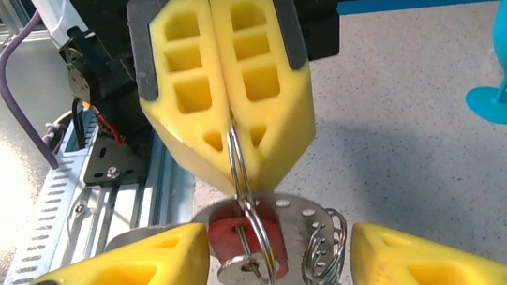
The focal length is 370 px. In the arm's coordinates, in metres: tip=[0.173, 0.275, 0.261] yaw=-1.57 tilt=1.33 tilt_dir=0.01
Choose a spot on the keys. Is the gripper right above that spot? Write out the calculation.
Keys: at (228, 236)
Where the gripper would land: (279, 255)
Offset right in the picture ~ -0.014 m
Offset up in the picture ~ 0.004 m
Picture right, in the arm's axes = (cos(yaw), sin(yaw)) = (cos(-1.57), sin(-1.57)) = (0.001, -1.000)
Picture up, in the arm's axes = (-sin(yaw), cos(yaw)) = (1.000, 0.001)
Move = offset right * picture right + offset up * picture up = -0.014 * (0.001, -1.000) + 0.004 * (1.000, 0.001) = (0.004, 0.014) m
Goal = tip + move = (0.173, 0.275) + (0.004, 0.014) = (0.177, 0.289) m
Distance to move = sqrt(0.004**2 + 0.014**2) = 0.015 m
Lined up (within 0.02 m)? 0.015 < 0.02, so yes
